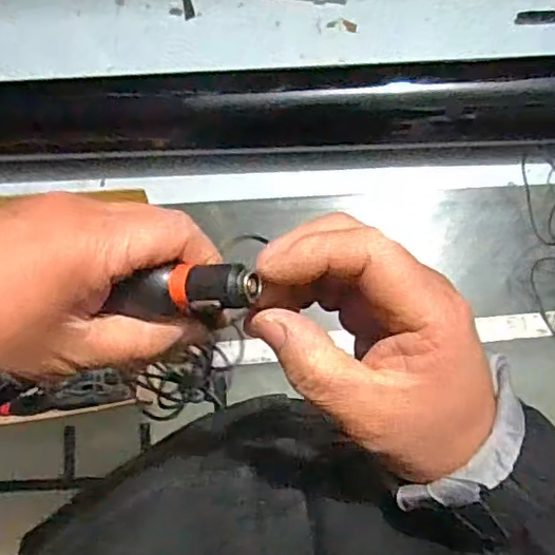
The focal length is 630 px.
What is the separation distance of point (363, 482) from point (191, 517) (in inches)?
3.56

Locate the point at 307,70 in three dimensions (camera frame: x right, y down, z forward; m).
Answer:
(0.043, -0.291, 0.872)

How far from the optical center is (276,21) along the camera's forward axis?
87.2 cm

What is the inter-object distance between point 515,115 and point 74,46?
613mm

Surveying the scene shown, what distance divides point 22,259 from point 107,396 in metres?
0.489

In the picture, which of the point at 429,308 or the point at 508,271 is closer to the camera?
the point at 429,308

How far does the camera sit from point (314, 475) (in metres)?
0.344

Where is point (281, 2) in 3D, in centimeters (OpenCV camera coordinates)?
(0.6, -38.5, 87.1)

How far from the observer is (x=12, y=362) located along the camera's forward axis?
0.248 meters

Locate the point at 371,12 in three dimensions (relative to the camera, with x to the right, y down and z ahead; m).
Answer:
(0.132, -0.368, 0.859)

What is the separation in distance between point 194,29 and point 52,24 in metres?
0.204

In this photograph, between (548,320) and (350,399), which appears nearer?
(350,399)

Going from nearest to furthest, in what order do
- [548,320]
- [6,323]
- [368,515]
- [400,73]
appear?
[6,323], [368,515], [548,320], [400,73]

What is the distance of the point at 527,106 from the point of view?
0.753 meters

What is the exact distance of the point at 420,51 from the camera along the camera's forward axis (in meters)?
0.839

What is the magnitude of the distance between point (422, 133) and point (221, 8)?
13.30 inches

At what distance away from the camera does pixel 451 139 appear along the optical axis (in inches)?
32.30

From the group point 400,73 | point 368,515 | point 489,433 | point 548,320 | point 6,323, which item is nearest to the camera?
point 6,323

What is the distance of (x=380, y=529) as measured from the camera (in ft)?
0.959

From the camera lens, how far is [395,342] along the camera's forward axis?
25.7 centimetres

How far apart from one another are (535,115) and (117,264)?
0.655 metres

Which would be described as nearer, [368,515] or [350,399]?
[350,399]

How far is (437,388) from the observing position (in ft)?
0.834
